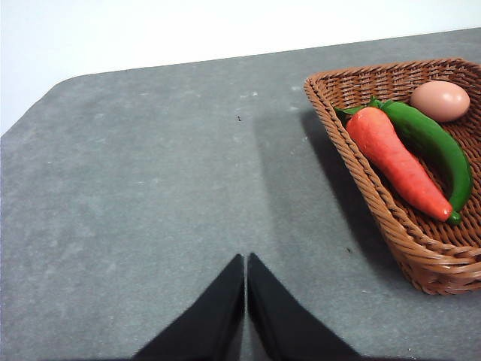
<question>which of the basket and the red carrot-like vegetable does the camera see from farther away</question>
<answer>The red carrot-like vegetable.</answer>
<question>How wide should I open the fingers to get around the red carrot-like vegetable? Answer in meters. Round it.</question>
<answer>0.03 metres.</answer>
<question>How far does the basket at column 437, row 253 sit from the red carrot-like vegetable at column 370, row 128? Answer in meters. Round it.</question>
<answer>0.17 metres.</answer>
